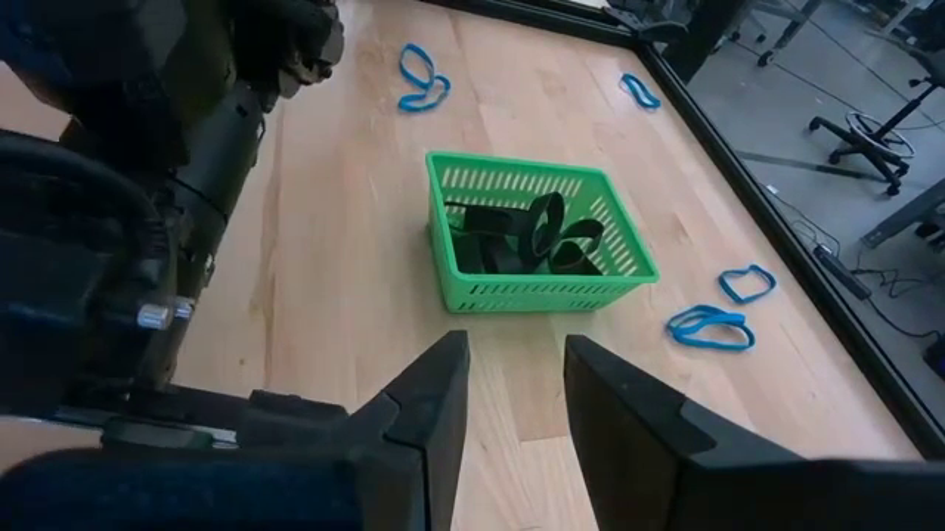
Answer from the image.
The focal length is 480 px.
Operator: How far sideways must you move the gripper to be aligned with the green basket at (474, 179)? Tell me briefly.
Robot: Just about 0.012 meters left.
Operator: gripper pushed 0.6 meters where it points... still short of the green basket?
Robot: no
